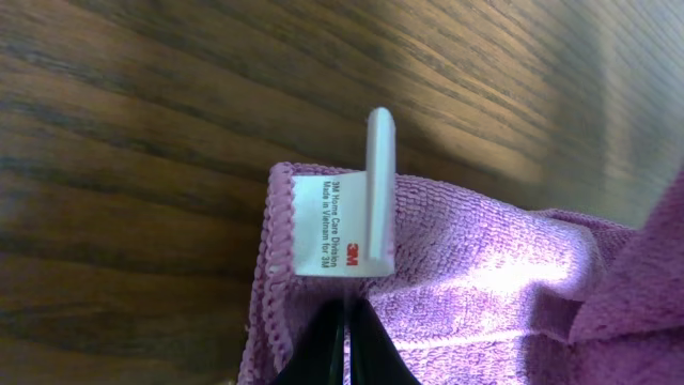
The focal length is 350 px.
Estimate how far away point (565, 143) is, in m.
0.163
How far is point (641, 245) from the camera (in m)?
0.100
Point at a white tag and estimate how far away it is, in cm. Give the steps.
Pixel: (343, 203)
Edge pixels: (293, 192), (393, 192)
Apparent span = 393 − 293 = 100 px
True span ≈ 2.5 cm
Distance = focal length × true span / apparent span = 350 × 2.5 / 100 = 8.8 cm
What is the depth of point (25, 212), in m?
0.062
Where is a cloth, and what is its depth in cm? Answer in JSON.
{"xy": [530, 297], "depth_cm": 13.2}
